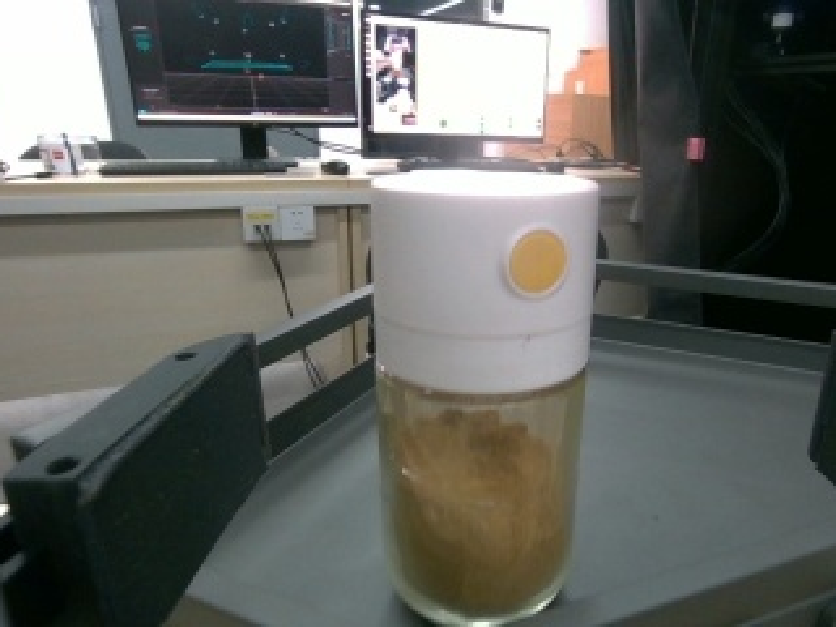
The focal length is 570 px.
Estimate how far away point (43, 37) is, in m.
2.846
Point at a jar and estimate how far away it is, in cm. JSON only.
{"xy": [484, 393], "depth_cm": 14.8}
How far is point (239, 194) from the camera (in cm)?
139.0
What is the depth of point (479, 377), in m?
0.146
